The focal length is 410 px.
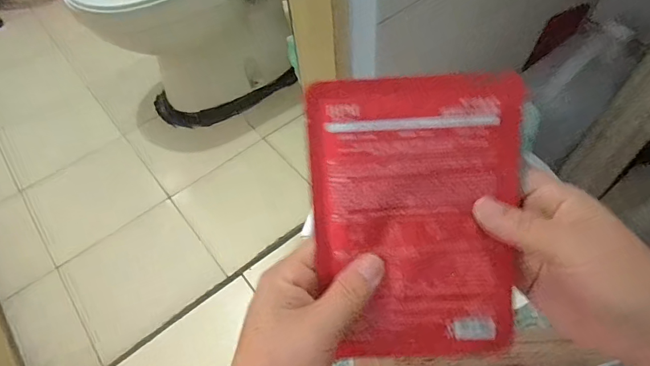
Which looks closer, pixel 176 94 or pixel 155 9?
pixel 155 9

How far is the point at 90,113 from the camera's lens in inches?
51.69

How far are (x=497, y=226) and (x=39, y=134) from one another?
4.723 feet

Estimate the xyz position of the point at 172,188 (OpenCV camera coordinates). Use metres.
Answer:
(-0.412, 0.015, 1.133)

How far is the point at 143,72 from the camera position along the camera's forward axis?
1.372 metres

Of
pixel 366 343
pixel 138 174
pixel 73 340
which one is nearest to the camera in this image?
pixel 366 343

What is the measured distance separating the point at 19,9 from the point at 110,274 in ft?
4.408

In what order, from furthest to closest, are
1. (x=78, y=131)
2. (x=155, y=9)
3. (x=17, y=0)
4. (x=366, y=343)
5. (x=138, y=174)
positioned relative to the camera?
(x=17, y=0) > (x=78, y=131) > (x=138, y=174) > (x=155, y=9) > (x=366, y=343)

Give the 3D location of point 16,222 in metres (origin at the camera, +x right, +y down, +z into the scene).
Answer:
(-0.795, 0.103, 1.092)

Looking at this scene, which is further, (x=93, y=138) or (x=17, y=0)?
(x=17, y=0)

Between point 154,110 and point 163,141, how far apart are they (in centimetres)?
13.3

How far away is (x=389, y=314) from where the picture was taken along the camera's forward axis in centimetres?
25.1

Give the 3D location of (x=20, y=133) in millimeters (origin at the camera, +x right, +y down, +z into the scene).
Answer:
(-936, -153, 1304)

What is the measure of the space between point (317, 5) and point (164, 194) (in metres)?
0.815

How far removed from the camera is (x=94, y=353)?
87.9 centimetres

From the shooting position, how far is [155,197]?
1.117 m

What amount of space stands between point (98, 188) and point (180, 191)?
22.7 centimetres

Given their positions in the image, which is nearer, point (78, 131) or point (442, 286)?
point (442, 286)

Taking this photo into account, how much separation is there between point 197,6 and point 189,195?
49.1cm

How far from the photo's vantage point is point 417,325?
25.2 cm

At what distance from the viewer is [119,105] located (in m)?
1.316

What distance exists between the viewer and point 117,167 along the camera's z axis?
1186 millimetres

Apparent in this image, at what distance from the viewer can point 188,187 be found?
113.9cm
